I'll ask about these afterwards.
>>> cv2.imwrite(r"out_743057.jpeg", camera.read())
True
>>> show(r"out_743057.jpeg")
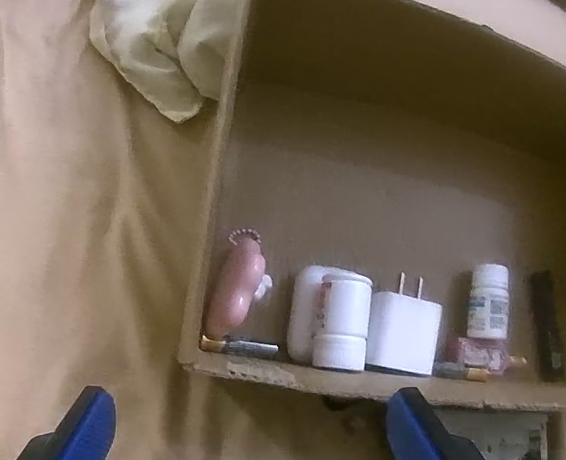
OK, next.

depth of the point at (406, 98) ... 27.8 centimetres
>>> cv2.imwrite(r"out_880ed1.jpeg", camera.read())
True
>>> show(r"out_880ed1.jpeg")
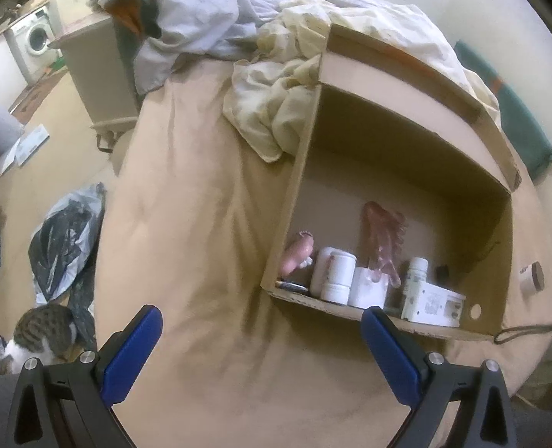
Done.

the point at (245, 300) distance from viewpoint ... 21.9 centimetres
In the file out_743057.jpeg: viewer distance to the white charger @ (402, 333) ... 23.4 centimetres
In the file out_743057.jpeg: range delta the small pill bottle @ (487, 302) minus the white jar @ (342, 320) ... 4.2 centimetres
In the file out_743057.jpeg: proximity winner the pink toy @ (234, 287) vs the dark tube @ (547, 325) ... the pink toy
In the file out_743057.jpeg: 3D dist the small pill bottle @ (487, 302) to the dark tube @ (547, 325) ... 7.2 centimetres
